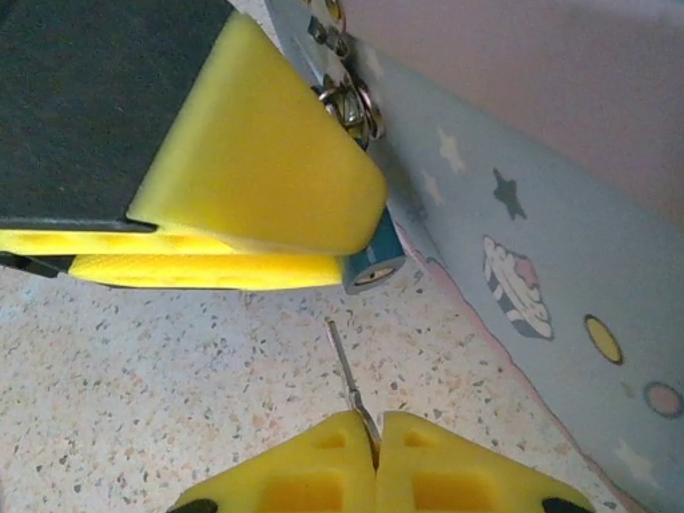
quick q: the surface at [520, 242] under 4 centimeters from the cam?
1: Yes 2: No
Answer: 2
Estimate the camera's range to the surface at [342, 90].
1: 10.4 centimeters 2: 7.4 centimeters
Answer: 1
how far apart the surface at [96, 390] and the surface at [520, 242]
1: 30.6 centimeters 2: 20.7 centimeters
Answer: 2
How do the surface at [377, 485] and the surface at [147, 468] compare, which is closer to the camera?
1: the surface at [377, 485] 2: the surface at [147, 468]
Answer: 1
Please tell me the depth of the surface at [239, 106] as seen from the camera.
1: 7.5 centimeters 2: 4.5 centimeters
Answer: 1
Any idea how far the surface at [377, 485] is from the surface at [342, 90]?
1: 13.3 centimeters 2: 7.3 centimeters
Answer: 2
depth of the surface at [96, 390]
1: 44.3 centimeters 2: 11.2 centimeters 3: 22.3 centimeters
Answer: 3
